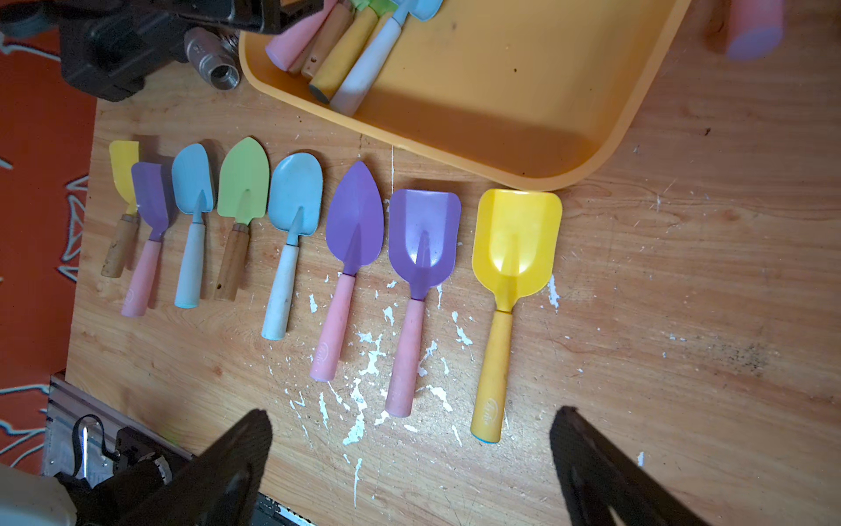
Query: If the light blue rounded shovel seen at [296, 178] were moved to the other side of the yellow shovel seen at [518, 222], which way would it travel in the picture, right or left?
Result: Right.
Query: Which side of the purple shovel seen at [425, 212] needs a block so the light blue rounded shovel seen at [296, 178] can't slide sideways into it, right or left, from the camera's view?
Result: Left.
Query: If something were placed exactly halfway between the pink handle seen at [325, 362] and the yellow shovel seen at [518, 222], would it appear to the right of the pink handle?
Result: Yes.
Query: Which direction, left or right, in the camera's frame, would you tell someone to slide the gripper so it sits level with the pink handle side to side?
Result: Left.
